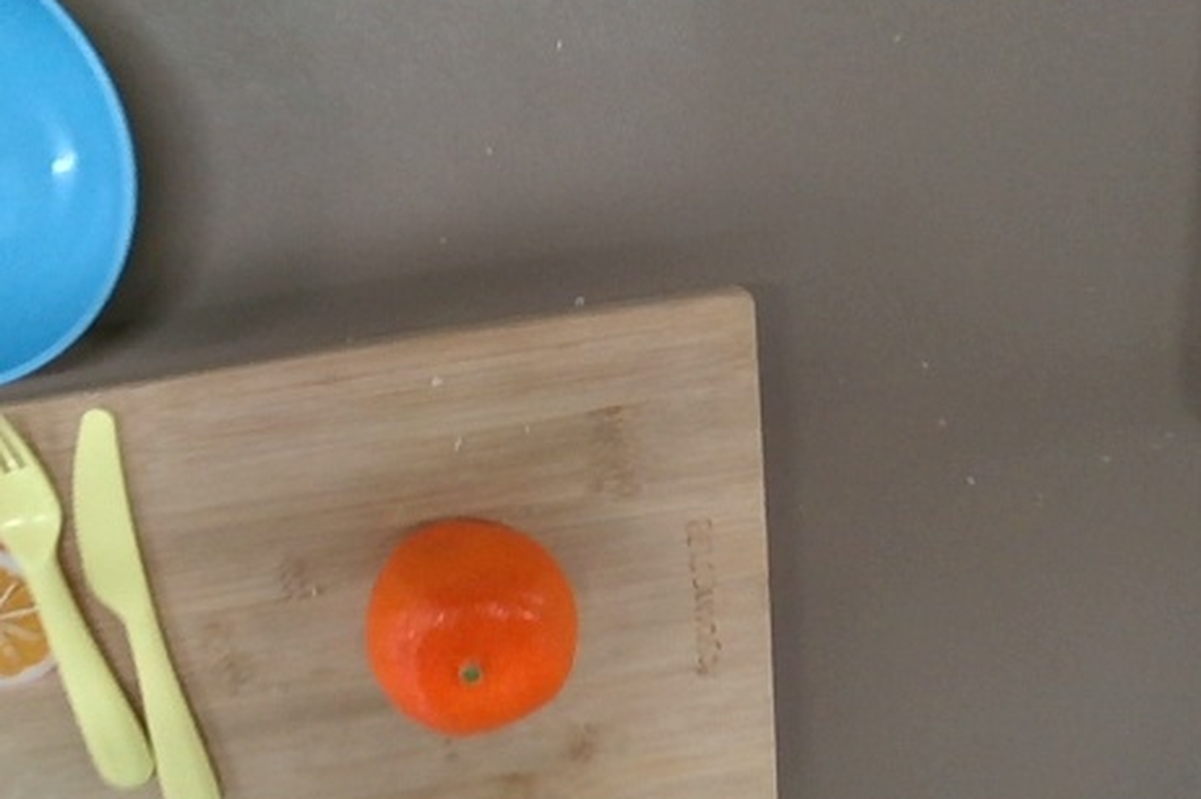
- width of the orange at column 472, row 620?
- 3 inches.
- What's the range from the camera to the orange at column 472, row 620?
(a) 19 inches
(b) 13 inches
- b
